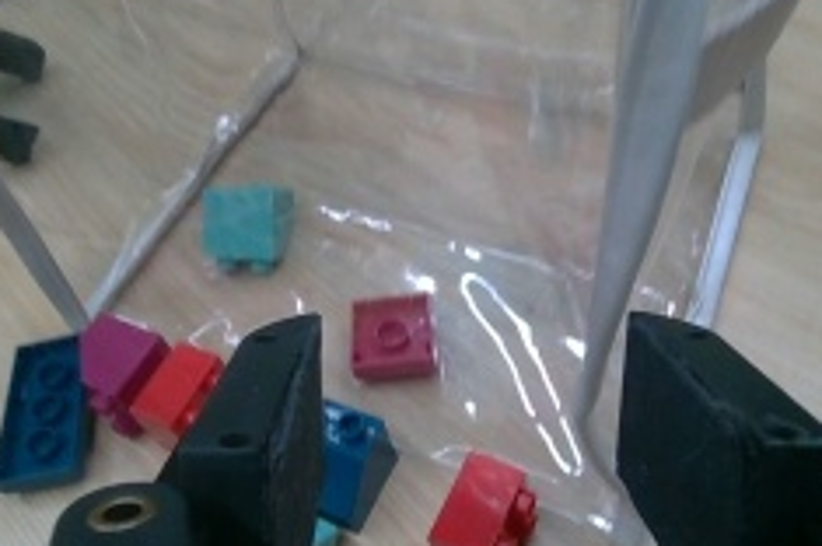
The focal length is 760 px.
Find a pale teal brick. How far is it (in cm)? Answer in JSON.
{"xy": [250, 225], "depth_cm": 32.0}
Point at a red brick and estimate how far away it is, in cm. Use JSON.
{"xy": [484, 516], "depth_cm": 22.4}
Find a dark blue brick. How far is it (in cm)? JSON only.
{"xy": [43, 411], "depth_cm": 30.0}
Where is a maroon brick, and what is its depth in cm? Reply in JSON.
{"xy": [397, 334], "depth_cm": 29.2}
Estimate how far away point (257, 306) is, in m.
0.32
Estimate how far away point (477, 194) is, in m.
0.34
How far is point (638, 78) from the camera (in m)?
0.10
